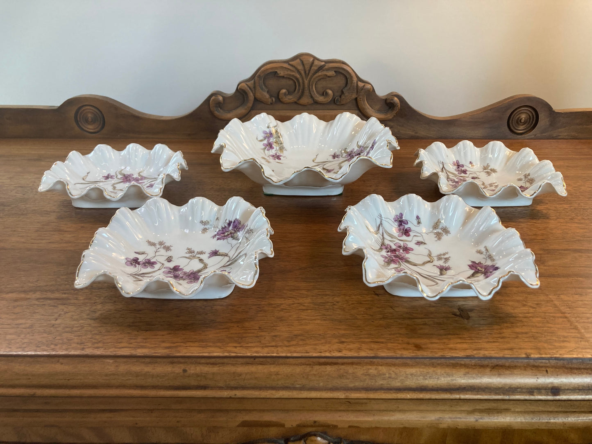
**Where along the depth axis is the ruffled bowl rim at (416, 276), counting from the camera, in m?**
0.450 metres, roughly.

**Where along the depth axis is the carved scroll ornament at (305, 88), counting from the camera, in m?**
0.693 metres, roughly.

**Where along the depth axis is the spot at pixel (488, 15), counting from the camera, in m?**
0.743 metres, roughly.

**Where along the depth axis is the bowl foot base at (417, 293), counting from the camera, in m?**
0.484 metres, roughly.

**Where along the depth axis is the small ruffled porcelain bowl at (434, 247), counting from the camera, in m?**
0.528 metres, roughly.

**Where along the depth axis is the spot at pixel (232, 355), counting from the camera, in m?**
0.436 metres, roughly.

